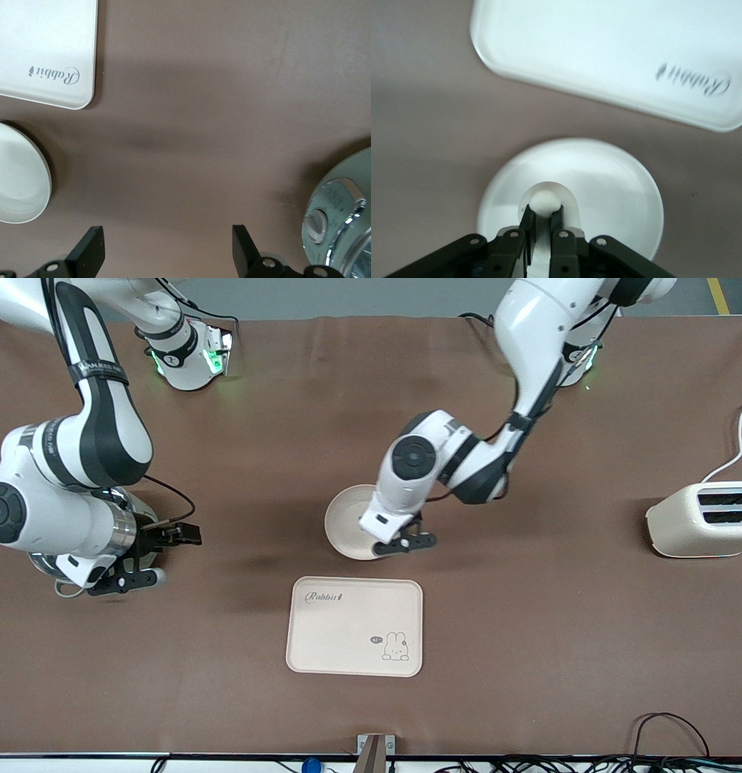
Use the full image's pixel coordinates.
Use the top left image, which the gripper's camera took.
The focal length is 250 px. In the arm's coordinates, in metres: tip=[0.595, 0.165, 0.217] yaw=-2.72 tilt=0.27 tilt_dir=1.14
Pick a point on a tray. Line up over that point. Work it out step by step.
Tray: at (36, 39)
Going straight down, the gripper lands at: (205, 140)
Error right in the picture ≈ -0.256 m
Error up in the picture ≈ 0.149 m
Picture right, in the arm's axes = (cos(yaw), sin(yaw)) = (cos(-2.72), sin(-2.72)) = (-0.912, -0.409)
Picture up, in the arm's axes = (-sin(yaw), cos(yaw)) = (0.409, -0.912)
Move = error right × picture right + error up × picture up = -0.256 × (-0.912, -0.409) + 0.149 × (0.409, -0.912) = (0.294, -0.031) m
Target = tip + move = (0.595, 0.165) + (0.294, -0.031) = (0.889, 0.134) m
Length of the move = √(0.294² + (-0.031)²) = 0.296 m
Lined up already (within 0.02 m)? 0.296 ≥ 0.02, so no
